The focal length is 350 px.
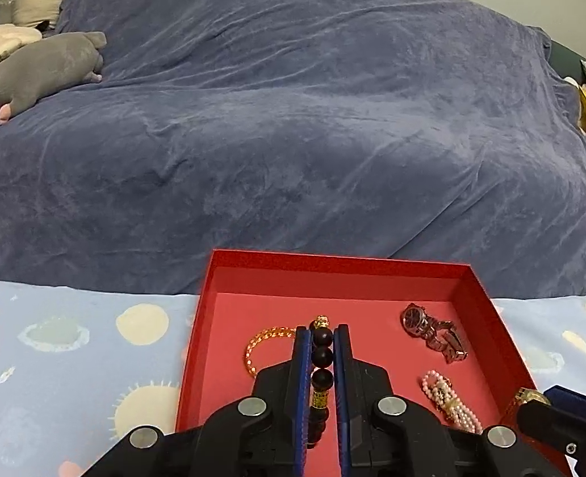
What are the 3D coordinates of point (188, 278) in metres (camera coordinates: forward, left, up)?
(0.790, 0.244, -0.092)

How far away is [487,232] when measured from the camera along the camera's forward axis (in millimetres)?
775

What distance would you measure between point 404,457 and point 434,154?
77.7 cm

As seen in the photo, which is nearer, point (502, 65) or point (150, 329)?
point (150, 329)

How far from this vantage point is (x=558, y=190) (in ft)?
2.52

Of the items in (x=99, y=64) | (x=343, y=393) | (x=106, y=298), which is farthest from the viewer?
(x=99, y=64)

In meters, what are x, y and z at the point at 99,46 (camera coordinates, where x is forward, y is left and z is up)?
(0.906, 0.651, 0.628)

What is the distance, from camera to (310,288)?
1.033ft

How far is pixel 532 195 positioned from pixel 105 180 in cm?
103.2

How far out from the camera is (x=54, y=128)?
65.6cm

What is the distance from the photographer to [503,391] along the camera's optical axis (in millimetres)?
227

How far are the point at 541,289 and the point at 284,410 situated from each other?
3.371 ft

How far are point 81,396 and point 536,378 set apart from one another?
38.6 centimetres

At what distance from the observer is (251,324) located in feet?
0.95

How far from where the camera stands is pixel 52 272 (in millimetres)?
757

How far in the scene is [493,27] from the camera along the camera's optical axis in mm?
1092

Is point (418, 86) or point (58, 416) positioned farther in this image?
point (418, 86)

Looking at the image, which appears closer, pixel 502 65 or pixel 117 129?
pixel 117 129

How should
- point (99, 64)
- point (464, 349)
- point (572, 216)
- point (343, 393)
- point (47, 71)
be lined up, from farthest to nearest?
point (99, 64) > point (572, 216) > point (47, 71) > point (464, 349) > point (343, 393)

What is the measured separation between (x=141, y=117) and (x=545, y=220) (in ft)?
3.44

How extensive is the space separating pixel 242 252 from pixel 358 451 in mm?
236

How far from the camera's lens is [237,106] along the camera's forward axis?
786mm

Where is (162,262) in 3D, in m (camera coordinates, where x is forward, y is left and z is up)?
(0.774, 0.303, -0.054)
